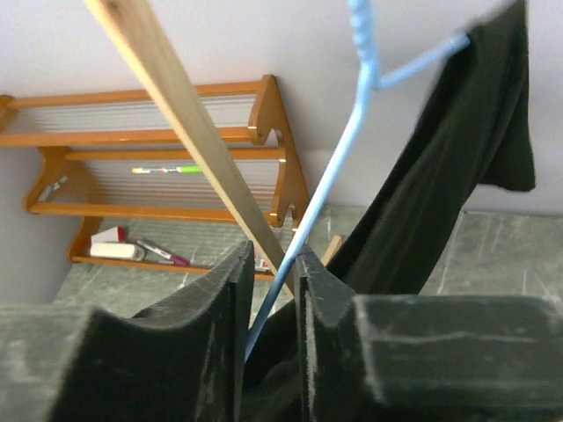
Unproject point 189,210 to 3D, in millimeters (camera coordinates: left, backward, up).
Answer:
(157, -551, -3)

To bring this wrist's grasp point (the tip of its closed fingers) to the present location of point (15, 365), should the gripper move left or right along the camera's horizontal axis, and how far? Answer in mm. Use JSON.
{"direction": "left", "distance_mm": 21}

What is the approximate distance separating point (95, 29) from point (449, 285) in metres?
0.631

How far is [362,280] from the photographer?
0.607ft

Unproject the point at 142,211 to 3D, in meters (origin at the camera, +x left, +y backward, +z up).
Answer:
(0.241, -0.573, -0.005)

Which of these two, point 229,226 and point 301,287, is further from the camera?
point 229,226

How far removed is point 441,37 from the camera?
372 millimetres

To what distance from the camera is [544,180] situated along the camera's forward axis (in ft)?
1.707

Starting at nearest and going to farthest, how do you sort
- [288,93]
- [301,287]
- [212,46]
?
[301,287] → [212,46] → [288,93]

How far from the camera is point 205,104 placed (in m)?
0.497

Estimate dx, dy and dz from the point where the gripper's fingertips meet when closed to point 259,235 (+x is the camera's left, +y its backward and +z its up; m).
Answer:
(0.026, -0.205, -0.010)

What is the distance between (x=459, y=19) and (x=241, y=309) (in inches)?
15.01

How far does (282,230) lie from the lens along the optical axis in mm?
670

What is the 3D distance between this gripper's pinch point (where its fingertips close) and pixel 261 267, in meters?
0.482

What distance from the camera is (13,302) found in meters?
0.652

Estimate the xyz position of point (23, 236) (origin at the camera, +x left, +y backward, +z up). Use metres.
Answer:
(0.512, -0.662, -0.053)

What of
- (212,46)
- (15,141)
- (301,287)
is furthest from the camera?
(15,141)

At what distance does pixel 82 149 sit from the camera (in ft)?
2.249

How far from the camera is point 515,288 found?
53.2 cm

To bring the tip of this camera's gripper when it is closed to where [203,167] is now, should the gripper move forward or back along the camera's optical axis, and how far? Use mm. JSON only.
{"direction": "forward", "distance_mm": 104}

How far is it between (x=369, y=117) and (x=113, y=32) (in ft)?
1.258

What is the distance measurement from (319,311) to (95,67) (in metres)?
0.555

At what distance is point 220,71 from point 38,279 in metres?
0.577

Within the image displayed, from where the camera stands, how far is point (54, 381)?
0.096 feet

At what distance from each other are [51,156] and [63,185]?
5.7cm

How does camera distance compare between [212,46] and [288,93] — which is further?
[288,93]
